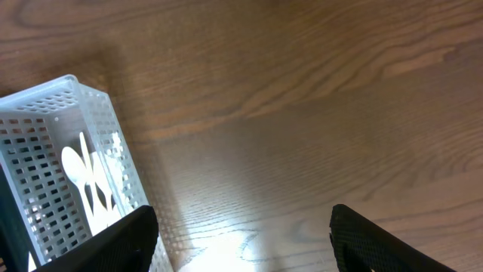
Counting only the direction the gripper points, the white basket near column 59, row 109 is ahead of the jaw tips by 28 cm.
